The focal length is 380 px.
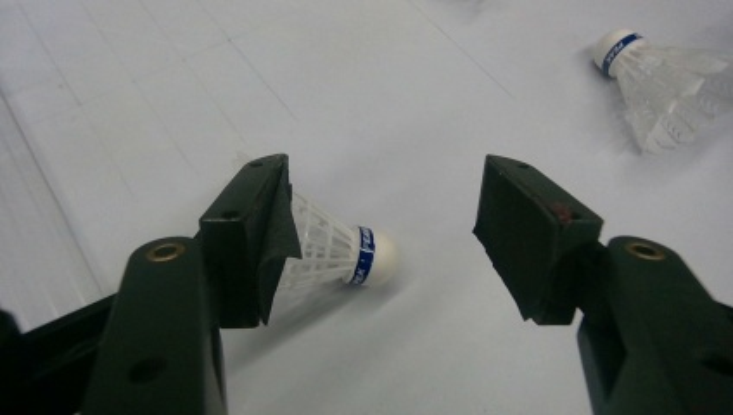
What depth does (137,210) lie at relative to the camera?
18.3 centimetres

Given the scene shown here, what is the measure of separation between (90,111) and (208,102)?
2.42 inches

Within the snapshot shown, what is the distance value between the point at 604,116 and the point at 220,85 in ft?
0.773

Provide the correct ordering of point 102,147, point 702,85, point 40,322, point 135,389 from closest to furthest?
point 135,389 < point 40,322 < point 102,147 < point 702,85

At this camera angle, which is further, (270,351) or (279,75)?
(279,75)

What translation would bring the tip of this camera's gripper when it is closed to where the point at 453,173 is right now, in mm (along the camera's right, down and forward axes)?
(43, -14, 100)

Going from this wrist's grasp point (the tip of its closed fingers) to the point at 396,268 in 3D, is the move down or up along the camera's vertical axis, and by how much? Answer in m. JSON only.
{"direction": "down", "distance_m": 0.032}

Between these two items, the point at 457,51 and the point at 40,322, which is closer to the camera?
the point at 40,322

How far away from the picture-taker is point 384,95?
0.225 metres

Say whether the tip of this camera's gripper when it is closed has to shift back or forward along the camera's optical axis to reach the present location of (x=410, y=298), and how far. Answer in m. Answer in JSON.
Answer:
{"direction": "forward", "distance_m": 0.070}

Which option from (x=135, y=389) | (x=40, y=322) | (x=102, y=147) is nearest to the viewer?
(x=135, y=389)

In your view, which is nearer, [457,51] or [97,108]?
[97,108]

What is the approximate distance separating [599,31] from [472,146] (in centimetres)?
14.8

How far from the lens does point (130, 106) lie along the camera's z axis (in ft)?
0.675

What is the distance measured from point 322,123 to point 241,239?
0.485 ft

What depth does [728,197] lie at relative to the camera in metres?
0.218

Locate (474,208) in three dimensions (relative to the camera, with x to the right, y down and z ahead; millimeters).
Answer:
(57, 0, 200)

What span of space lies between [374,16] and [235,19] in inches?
3.55

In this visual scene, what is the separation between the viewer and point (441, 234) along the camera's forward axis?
0.193 metres

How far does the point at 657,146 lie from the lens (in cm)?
22.8

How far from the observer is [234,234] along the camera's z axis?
0.075 metres

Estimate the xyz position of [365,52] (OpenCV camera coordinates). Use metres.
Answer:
(-0.001, -0.099, 0.238)

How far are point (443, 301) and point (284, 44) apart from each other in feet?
0.593

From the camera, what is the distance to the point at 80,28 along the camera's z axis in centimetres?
22.4

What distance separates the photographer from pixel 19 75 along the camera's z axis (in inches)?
8.14

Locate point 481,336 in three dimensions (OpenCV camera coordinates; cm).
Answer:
(5.3, 5.9, 17.4)

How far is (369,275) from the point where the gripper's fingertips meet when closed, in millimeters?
62
